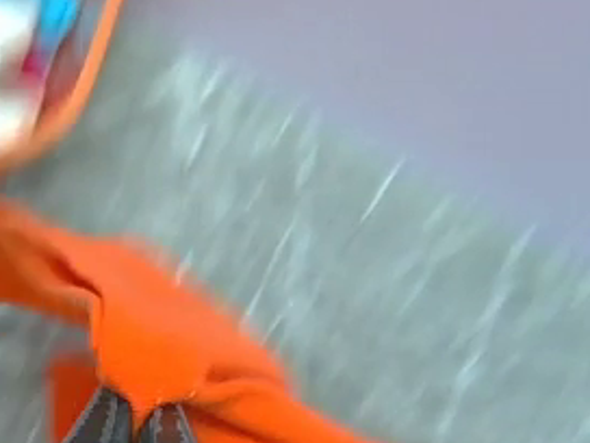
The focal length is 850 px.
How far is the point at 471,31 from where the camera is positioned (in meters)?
0.637

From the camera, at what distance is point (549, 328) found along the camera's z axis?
0.819 metres

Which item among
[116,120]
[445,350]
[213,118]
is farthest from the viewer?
[445,350]

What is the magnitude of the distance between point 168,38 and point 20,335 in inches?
10.82

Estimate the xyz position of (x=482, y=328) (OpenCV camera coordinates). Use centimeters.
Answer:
(16.4, 9.6, 77.4)

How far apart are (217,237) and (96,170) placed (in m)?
0.107

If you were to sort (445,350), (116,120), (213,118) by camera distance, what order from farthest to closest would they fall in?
(445,350) > (213,118) > (116,120)

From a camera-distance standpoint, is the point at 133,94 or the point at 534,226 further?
the point at 534,226

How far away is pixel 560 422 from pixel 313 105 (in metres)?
0.362

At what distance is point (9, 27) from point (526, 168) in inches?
18.02

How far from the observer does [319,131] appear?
29.37 inches

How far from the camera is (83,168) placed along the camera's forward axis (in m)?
0.613

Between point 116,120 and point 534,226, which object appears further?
point 534,226

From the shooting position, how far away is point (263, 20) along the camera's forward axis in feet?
2.164

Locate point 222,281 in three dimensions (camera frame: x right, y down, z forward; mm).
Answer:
(-56, 46, 645)

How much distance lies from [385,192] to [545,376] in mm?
226

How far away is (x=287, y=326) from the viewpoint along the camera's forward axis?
66.4 cm

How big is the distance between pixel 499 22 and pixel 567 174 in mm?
183

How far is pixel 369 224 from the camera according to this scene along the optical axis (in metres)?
0.743

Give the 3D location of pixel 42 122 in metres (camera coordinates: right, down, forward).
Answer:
(-0.135, -0.053, 0.448)

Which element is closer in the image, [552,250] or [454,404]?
[454,404]

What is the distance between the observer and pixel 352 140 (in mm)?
760

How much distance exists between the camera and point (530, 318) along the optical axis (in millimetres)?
811
